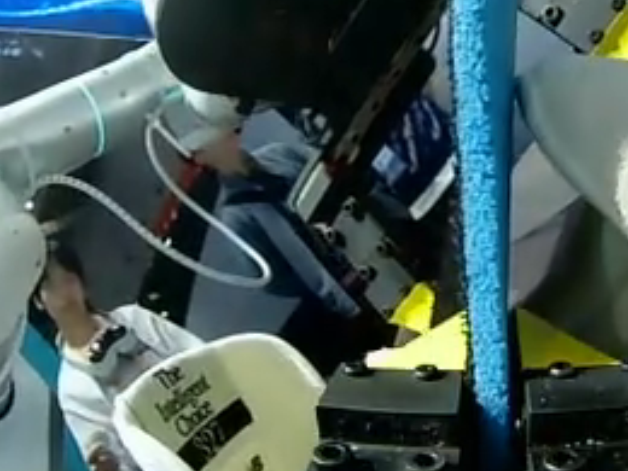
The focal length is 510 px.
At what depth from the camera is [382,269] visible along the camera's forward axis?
0.18 metres

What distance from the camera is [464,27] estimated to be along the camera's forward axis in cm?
6.4

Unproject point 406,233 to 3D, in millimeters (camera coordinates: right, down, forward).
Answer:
(32, -1, 177)

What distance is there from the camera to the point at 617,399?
7.0 centimetres

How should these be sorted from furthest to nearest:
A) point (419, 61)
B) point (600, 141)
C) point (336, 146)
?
point (336, 146), point (419, 61), point (600, 141)

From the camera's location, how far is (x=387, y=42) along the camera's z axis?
170 mm

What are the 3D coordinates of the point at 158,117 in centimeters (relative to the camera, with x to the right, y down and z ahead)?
(-22.4, -14.9, 68.2)

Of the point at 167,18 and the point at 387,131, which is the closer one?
the point at 167,18

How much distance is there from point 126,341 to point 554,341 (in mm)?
1519

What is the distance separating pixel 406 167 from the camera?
183 millimetres

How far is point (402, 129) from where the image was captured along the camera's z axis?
7.08 inches

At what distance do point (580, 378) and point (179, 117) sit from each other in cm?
68.3

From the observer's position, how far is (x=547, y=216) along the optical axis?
0.47m

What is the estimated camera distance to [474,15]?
2.46 inches

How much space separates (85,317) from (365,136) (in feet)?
4.90

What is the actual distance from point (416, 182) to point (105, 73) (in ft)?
1.80

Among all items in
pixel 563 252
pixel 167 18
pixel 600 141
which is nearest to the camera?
pixel 600 141

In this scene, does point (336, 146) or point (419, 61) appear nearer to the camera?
point (419, 61)

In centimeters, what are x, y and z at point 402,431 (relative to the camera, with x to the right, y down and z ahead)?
(1.2, 3.1, 7.6)

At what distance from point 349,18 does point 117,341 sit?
1.47 meters

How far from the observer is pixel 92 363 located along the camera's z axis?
4.524 feet

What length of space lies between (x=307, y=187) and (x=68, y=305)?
144.8 centimetres
